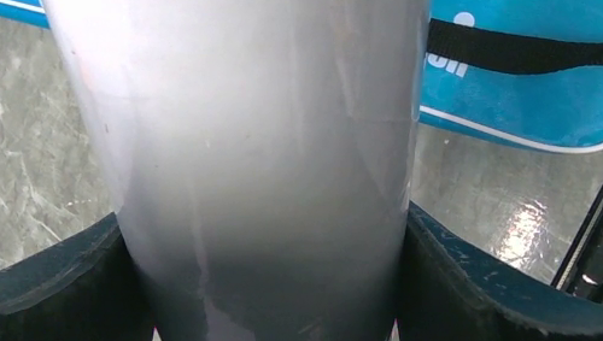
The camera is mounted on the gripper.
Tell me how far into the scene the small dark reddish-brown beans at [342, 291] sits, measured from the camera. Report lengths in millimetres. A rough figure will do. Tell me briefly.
I can't spot any small dark reddish-brown beans.

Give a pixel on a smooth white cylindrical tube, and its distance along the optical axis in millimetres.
[239, 90], 67 millimetres

